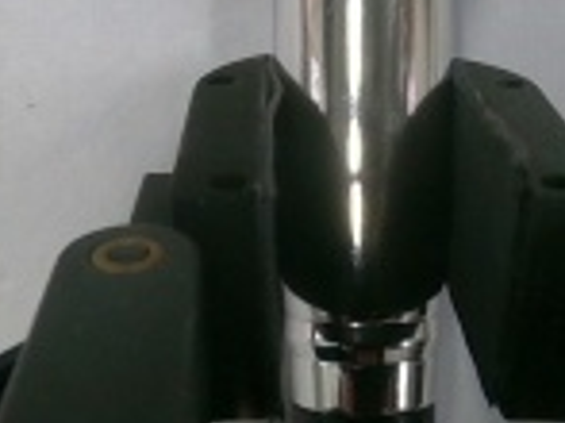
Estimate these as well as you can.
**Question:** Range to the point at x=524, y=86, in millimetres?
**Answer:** 97 millimetres

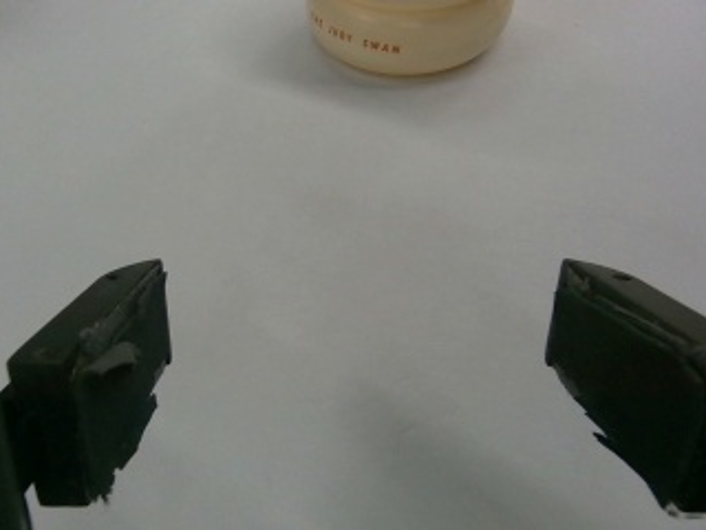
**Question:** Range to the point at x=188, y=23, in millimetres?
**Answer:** 278 millimetres

